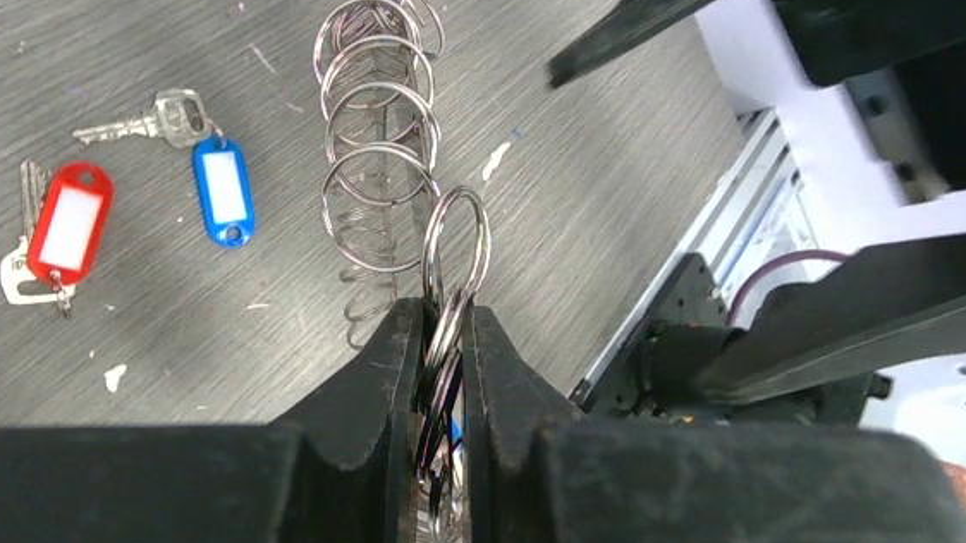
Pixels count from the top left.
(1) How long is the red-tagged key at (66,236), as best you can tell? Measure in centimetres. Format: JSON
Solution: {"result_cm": 4.9}
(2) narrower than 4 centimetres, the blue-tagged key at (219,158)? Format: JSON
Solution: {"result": true}
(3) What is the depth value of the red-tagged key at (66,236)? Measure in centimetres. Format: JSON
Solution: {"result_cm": 25.0}
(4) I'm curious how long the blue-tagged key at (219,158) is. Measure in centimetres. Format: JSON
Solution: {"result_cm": 4.8}
